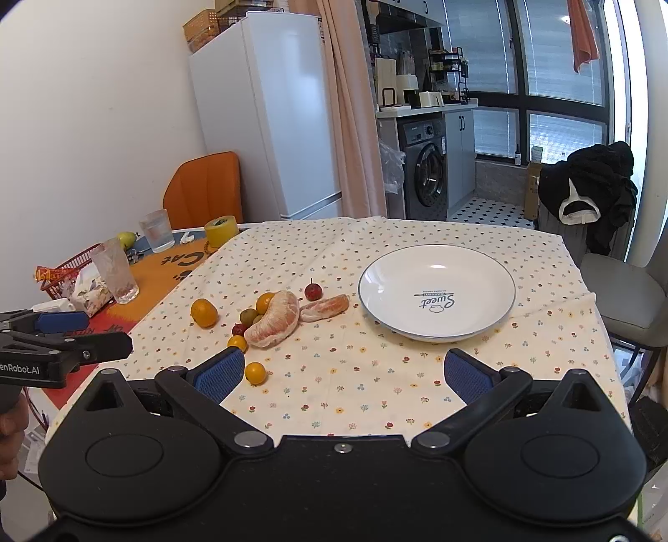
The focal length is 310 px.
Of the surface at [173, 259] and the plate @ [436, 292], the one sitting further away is the surface at [173, 259].
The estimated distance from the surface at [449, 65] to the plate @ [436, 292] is 2.744 meters.
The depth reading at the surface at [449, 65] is 2.212 meters.
